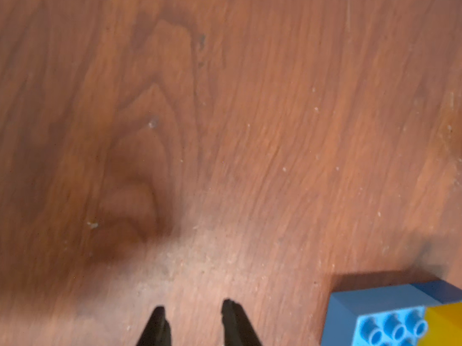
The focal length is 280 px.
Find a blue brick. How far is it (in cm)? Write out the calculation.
Pixel: (376, 325)
Edge pixels: (322, 338), (427, 326)
Size in the image = sqrt((427 - 322)^2 + (338 - 326)^2) = 106 px
Actual size ≈ 5.4 cm
Depth = focal length * actual size / size in the image = 280 * 5.4 / 106 = 14.3 cm
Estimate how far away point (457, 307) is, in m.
0.152
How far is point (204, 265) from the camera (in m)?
0.126
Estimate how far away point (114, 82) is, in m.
0.102
